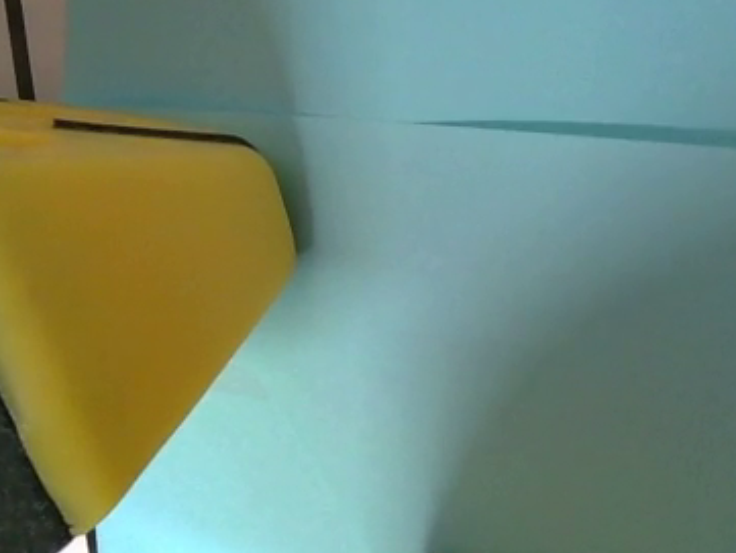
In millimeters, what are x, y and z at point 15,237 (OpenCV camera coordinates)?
(-27, -3, 64)

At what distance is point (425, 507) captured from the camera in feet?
0.311

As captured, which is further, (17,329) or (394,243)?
(394,243)

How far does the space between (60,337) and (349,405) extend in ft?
0.132

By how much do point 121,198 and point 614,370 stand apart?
4.9 cm

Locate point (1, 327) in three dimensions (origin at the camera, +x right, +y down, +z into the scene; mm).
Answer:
(-29, 4, 65)

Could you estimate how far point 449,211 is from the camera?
0.085m

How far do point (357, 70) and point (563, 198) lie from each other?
27 mm

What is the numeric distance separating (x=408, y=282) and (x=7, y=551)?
0.155 ft

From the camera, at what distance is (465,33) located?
0.081 metres

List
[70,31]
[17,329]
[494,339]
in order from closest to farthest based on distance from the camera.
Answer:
[17,329], [494,339], [70,31]

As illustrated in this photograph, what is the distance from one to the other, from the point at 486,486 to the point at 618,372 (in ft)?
0.071

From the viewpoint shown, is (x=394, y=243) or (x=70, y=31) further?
(x=70, y=31)

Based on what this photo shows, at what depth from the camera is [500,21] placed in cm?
7.8

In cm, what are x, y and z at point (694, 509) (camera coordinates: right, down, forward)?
(3.2, 2.3, 7.6)

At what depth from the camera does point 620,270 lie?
76 mm

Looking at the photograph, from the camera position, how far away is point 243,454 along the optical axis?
0.111m

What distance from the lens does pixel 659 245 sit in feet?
0.241

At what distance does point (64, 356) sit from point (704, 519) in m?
0.061

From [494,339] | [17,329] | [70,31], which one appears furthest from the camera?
[70,31]

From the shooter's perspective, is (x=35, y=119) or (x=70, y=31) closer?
(x=35, y=119)

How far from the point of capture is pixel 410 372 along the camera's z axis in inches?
3.63

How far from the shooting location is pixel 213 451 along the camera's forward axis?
0.114 metres
